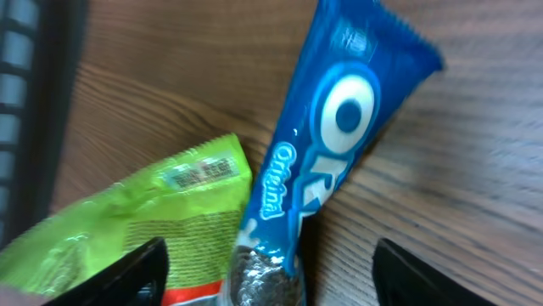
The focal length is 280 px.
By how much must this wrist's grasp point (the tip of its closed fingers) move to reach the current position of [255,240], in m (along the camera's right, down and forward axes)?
(-0.005, 0.001, 0.017)

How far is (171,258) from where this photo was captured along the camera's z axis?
13.6 cm

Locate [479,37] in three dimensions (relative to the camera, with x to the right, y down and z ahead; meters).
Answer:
(0.089, -0.048, 0.114)

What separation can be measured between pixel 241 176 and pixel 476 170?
11.0cm

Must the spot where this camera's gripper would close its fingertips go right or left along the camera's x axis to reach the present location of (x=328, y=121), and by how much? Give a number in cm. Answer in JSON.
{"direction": "right", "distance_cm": 2.3}

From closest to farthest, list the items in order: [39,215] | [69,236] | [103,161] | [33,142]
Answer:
[69,236] → [103,161] → [33,142] → [39,215]

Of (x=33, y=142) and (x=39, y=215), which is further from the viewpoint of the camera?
(x=39, y=215)

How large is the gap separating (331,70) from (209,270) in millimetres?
115

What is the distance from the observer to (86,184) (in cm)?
27.1

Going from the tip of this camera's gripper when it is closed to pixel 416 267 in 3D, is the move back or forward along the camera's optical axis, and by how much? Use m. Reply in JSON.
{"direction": "back", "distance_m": 0.025}

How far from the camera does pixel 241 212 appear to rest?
152 mm

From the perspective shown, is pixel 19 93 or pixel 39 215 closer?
pixel 19 93

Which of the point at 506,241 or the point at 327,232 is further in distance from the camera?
the point at 327,232

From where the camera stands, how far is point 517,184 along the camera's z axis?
0.11 m

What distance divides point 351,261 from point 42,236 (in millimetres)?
159

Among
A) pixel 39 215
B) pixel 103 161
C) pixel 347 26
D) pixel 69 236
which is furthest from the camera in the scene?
pixel 39 215

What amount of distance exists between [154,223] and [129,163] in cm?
11.7

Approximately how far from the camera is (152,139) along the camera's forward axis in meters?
0.22

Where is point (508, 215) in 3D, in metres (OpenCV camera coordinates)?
(0.095, 0.025, 0.108)

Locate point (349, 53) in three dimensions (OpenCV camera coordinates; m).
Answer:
(0.030, -0.036, 0.102)

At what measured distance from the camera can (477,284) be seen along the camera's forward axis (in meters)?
0.11

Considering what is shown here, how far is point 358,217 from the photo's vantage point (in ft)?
0.45

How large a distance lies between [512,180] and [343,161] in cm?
6.7

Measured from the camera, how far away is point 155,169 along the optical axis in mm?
148

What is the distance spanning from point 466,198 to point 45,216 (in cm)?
40.7

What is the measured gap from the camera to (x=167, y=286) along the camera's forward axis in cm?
13.6

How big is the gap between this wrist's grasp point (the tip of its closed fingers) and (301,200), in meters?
0.02
